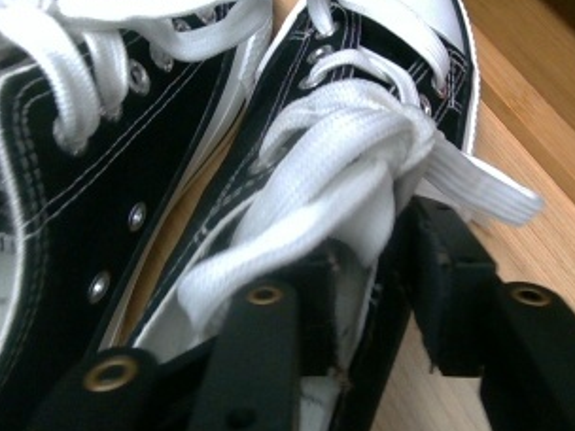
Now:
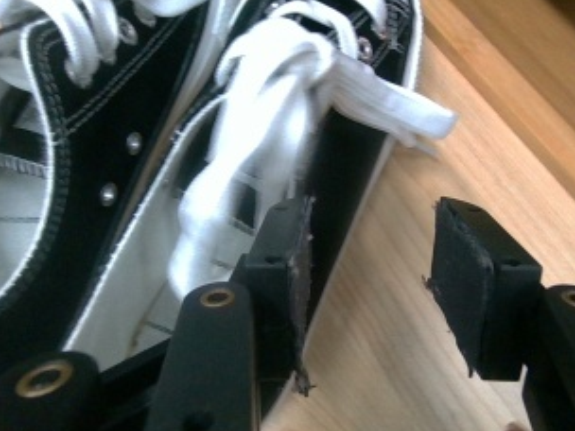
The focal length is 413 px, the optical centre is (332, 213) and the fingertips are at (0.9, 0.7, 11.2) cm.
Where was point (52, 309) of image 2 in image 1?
out of view
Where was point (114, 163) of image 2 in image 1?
[109, 244]
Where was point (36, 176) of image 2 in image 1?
[6, 252]
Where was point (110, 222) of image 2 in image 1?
[98, 322]
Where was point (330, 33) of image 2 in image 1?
[390, 89]
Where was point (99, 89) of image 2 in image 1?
[96, 155]
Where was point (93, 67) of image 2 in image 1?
[91, 126]
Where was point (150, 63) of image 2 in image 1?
[163, 115]
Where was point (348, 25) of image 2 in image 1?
[409, 81]
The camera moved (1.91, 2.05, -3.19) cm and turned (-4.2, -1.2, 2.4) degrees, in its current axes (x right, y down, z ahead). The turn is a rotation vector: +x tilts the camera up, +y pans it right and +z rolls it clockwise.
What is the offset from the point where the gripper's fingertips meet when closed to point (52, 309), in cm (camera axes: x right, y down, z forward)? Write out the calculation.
Match in image 1: out of view, so can't triangulate
Estimated depth ≈ 12.0 cm
Right of the camera = (x - centre x) · depth / focal length = (52 - 332) · 12.0 / 413 = -8.1 cm
Down from the camera = (y - centre y) · depth / focal length = (309 - 213) · 12.0 / 413 = 2.8 cm
From the fingertips = (right, down, depth) - fingertips = (-8.1, 2.8, 12.0) - (0.9, 0.7, 11.2) = (-9.0, 2.1, 0.8) cm
Would the fingertips close on that exact spot? no
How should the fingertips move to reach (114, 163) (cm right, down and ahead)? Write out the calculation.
Match in image 1: (109, 244)
Lens distortion: small
Without the rotation = (109, 244) rotated by (4.2, 1.2, -2.4) degrees = (122, 222)
Disparity in y = 222 - 163 = 59 px
Pixels from centre = 222 - 213 = 9 px
Depth = (focal length · move down - pixels from centre · move ahead) / disparity = (413 · 2.05 - 9 · (-3.19)) / 59 = (846.65 - (-28.71)) / 59 = 875.36 / 59 = 14.8 cm
Right of the camera = (x - centre x) · depth / focal length = (114 - 332) · 14.8 / 413 = -7.8 cm
Down from the camera = (y - centre y) · depth / focal length = (163 - 213) · 14.8 / 413 = -1.8 cm
From the fingertips = (right, down, depth) - fingertips = (-7.8, -1.8, 14.8) - (0.9, 0.7, 11.2) = (-8.7, -2.5, 3.6) cm
Would the fingertips close on that exact spot? no
